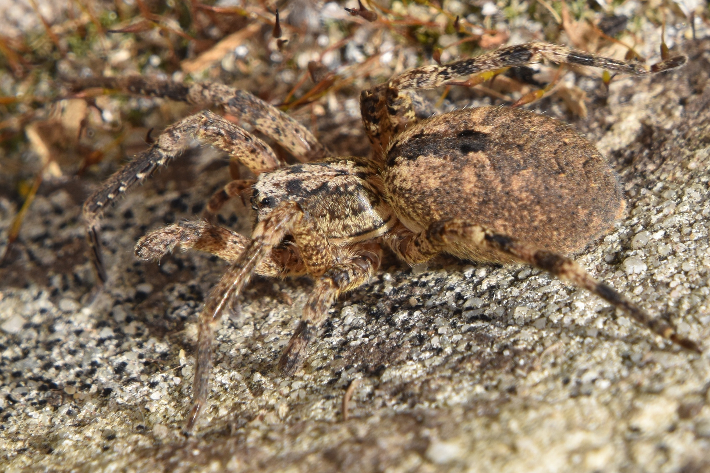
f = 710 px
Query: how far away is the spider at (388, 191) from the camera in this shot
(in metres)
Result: 0.032 m
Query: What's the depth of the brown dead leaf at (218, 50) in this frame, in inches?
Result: 1.6 in
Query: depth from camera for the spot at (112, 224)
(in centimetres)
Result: 3.9 cm
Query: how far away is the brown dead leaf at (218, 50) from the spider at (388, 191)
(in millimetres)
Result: 15 mm
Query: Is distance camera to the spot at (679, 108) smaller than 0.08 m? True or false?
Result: true
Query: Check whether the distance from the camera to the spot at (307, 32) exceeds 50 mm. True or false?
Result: false
